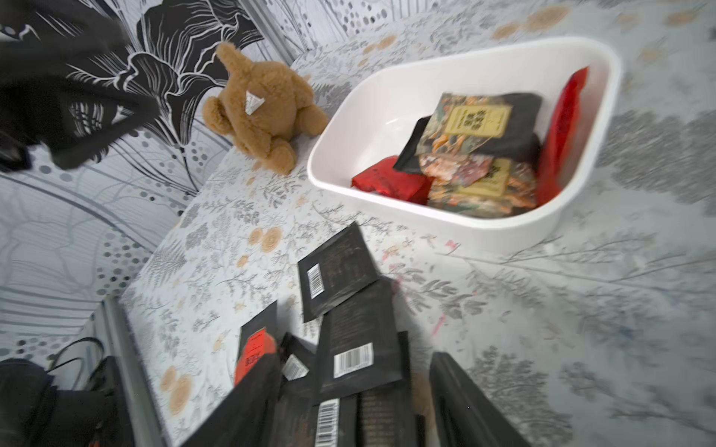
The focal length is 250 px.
Input: At what distance from the camera does the surface at column 545, row 280 appear (inches)?
Output: 7.0
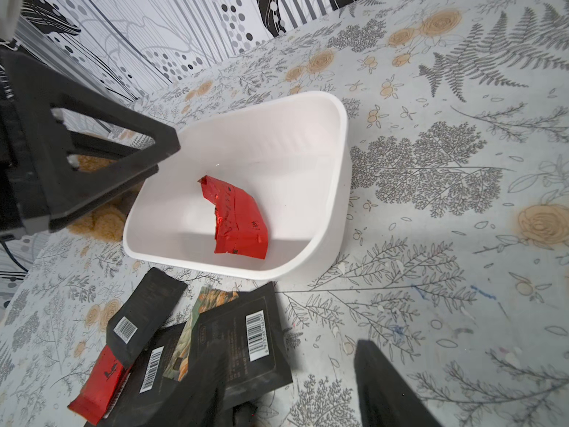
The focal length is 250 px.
Input: At what distance from the camera does the surface at column 281, row 309 appear (inches)?
Output: 8.7
